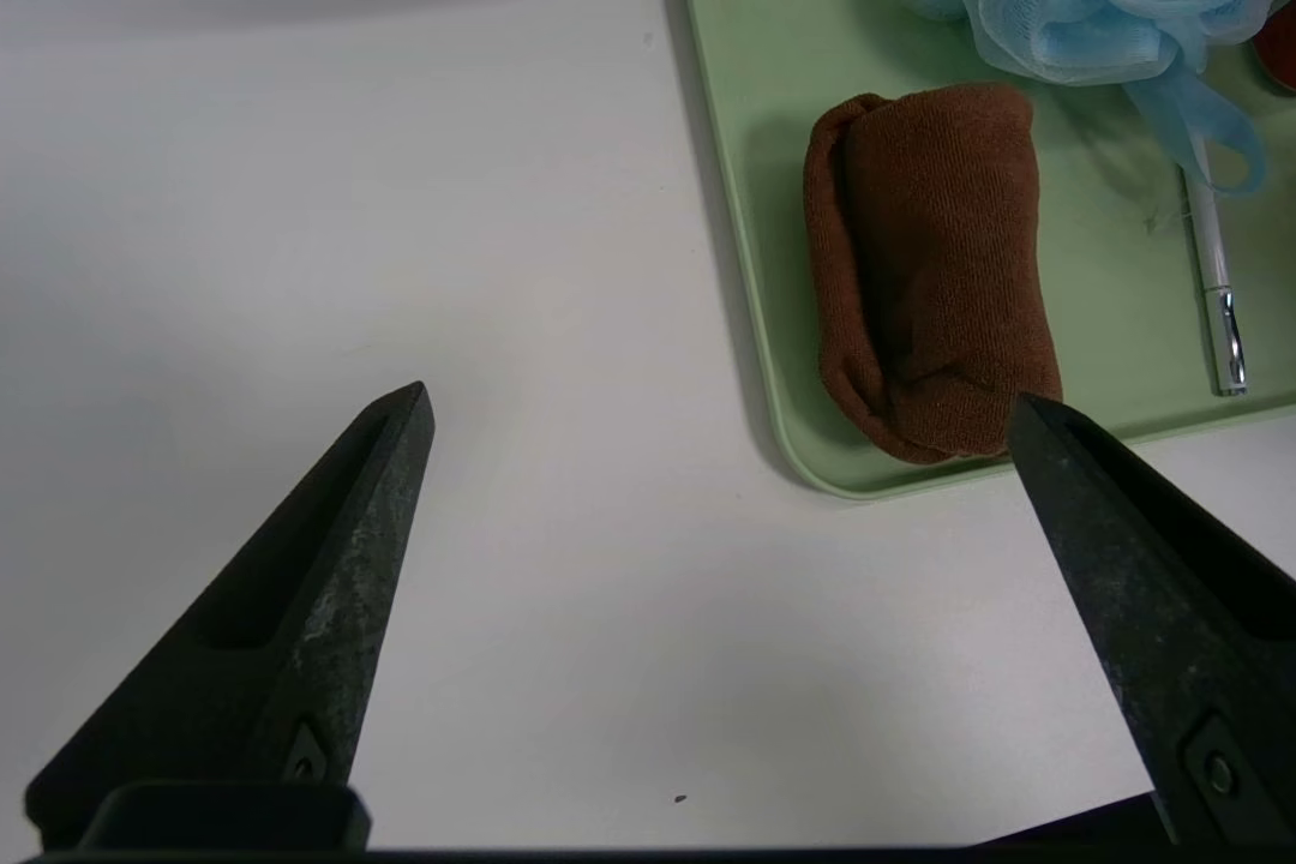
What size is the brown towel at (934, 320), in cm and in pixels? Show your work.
True size ≈ 12.2 cm
Opposite edges: (910, 95), (949, 457)
Size in pixels = √((949 - 910)² + (457 - 95)²) = 364 px
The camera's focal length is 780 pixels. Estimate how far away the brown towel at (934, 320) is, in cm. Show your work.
Depth = focal length × true size / size in pixels = 780 × 12.2 / 364 = 26.1 cm
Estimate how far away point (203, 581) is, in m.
0.27
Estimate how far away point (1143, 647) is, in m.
0.09
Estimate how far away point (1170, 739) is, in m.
0.09
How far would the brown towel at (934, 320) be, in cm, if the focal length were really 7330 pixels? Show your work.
Depth = focal length × true size / size in pixels = 7330 × 12.2 / 364 = 245.7 cm
